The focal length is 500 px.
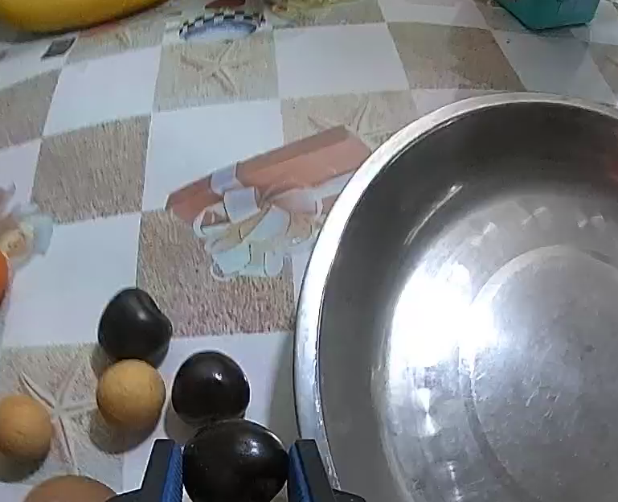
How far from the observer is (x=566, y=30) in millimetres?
275

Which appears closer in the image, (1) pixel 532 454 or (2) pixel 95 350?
(1) pixel 532 454

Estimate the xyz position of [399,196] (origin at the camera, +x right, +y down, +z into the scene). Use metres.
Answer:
(0.035, -0.021, 0.185)

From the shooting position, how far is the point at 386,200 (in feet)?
0.596

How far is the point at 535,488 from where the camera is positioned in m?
0.151

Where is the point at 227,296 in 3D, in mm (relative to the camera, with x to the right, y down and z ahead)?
(-32, 18, 193)

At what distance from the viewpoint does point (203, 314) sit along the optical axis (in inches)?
7.45

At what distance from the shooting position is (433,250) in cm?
19.5

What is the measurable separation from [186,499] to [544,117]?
21.4cm

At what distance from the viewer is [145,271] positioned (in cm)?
20.0

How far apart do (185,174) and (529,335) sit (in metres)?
0.164

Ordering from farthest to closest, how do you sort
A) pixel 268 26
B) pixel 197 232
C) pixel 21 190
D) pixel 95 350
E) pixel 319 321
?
pixel 268 26
pixel 21 190
pixel 197 232
pixel 95 350
pixel 319 321

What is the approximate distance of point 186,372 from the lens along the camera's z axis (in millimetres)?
160

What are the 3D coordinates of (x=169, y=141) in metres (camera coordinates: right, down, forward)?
(-0.067, -0.055, 0.232)

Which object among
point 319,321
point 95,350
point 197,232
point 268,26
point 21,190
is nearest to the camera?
point 319,321

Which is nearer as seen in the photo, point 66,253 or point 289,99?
point 66,253

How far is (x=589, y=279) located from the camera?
19.0 centimetres

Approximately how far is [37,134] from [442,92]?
221 mm

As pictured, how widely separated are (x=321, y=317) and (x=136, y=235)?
0.101m

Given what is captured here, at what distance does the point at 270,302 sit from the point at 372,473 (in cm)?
7.7

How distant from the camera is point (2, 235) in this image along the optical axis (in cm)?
21.6

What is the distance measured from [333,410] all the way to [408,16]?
0.785 feet

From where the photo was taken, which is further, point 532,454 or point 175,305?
point 175,305
